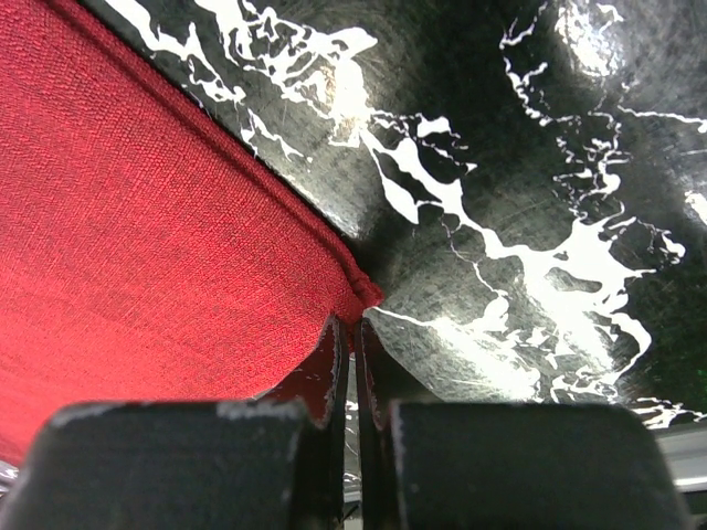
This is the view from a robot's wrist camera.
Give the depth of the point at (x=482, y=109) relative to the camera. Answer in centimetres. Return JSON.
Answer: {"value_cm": 9.8}
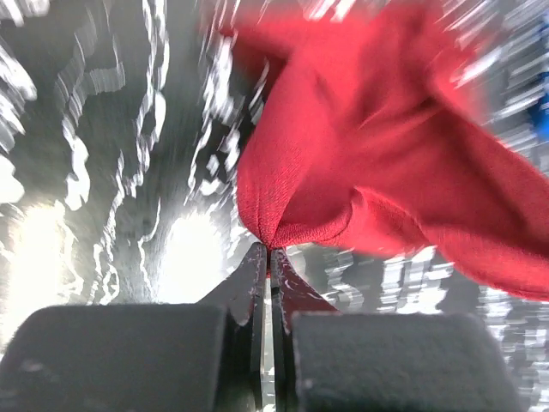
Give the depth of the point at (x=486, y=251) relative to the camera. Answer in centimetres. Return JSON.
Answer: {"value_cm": 31.7}
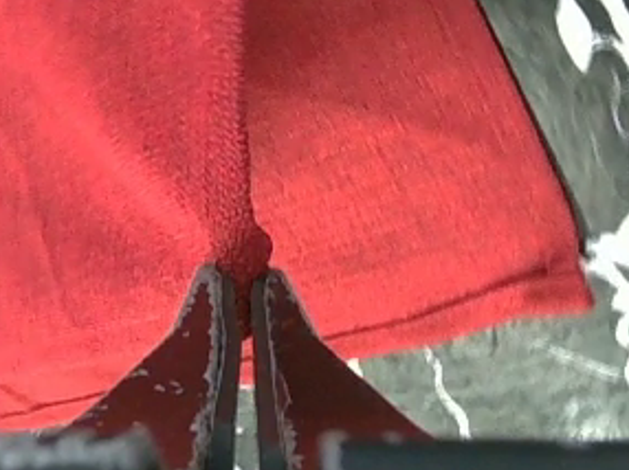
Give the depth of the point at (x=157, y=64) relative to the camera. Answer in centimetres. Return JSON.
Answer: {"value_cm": 22.9}
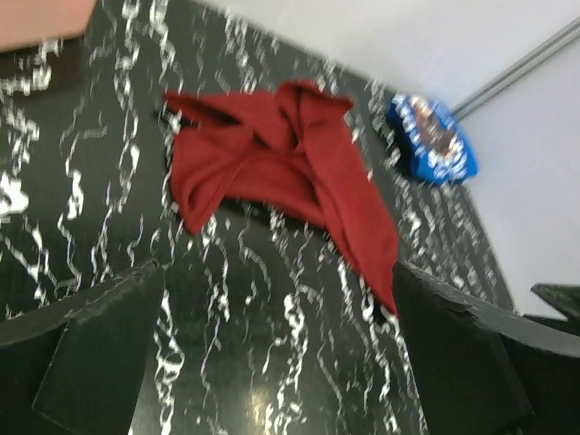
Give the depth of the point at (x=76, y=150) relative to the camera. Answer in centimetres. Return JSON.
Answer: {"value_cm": 40.3}
